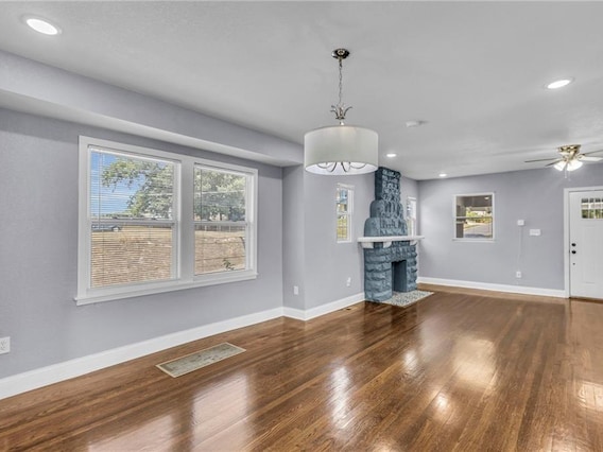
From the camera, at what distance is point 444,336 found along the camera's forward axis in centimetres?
406

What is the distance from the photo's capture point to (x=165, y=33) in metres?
2.15

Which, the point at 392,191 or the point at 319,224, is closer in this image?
the point at 319,224

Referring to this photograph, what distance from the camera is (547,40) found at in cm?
212

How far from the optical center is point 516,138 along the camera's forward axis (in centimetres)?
441

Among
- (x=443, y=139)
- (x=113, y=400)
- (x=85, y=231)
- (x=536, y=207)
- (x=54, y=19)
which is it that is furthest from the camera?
(x=536, y=207)

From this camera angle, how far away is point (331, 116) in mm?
3599

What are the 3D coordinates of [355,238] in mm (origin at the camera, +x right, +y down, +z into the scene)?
(961, 216, 5951)

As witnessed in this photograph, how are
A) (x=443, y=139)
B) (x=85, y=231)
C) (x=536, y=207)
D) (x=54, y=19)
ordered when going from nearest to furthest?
(x=54, y=19) < (x=85, y=231) < (x=443, y=139) < (x=536, y=207)

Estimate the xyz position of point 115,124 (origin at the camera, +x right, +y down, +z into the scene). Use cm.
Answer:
(-171, -93, 316)

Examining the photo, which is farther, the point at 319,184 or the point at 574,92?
the point at 319,184

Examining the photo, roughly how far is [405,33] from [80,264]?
3.25m

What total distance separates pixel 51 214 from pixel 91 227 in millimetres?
325

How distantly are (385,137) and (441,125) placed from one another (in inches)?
28.6

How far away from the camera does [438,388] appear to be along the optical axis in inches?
108

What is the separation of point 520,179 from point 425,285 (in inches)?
117

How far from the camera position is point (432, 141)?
461cm

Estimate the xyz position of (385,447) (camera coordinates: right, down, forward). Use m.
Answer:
(0.52, 1.35, 2.03)

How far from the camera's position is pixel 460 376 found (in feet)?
9.80

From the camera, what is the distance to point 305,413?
2427 mm

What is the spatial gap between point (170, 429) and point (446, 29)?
312cm

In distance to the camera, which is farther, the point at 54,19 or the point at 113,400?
the point at 113,400

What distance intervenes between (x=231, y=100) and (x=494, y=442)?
3.38m
